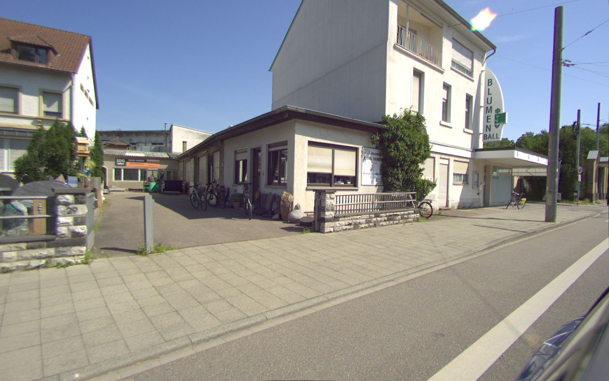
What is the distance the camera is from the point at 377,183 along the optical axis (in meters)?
13.0

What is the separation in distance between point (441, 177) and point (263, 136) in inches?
421

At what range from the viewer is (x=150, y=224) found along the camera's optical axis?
28.1ft

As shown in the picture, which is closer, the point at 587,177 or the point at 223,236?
the point at 223,236

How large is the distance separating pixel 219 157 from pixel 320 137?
20.1 ft

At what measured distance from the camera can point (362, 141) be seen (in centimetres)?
1242

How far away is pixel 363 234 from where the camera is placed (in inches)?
333

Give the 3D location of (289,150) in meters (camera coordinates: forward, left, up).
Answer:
(10.12, 0.34, 1.11)

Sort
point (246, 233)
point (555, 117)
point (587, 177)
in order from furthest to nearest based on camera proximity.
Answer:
point (587, 177) → point (555, 117) → point (246, 233)

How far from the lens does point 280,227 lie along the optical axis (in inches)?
351

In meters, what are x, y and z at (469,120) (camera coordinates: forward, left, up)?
(18.92, -10.19, 3.82)

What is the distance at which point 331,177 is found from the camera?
512 inches

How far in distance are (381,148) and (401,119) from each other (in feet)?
6.42

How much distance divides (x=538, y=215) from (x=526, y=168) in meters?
12.1

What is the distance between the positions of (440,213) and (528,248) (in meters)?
6.70

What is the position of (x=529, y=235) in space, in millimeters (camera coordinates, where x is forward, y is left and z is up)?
(10126, -7369, -1504)

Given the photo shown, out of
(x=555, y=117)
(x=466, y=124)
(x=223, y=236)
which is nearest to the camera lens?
(x=223, y=236)

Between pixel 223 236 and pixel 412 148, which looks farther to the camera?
pixel 412 148

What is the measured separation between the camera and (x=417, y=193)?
12595 mm

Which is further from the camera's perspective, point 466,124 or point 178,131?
point 178,131

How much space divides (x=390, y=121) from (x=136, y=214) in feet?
32.7

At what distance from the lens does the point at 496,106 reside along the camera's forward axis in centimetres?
1930

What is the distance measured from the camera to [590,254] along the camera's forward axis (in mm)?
7209
